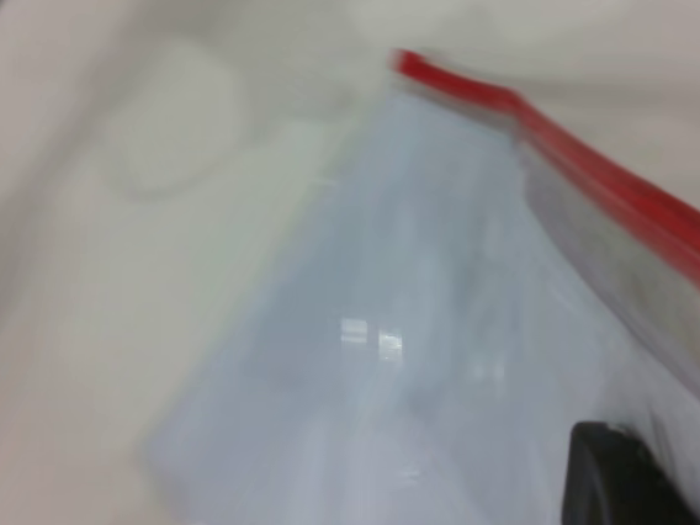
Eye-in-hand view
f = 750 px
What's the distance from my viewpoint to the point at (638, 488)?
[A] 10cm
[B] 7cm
A
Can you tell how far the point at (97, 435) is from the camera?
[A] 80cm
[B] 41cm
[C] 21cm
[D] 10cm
B
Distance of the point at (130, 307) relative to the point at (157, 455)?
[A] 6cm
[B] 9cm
B
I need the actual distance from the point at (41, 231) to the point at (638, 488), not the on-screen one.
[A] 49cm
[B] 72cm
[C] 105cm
A
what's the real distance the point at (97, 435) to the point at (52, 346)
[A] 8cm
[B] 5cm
A
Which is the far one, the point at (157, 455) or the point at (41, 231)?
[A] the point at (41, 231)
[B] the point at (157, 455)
A
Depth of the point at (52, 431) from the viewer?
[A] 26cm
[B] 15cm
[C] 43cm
C
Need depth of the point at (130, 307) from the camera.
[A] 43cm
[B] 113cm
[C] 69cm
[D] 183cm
A
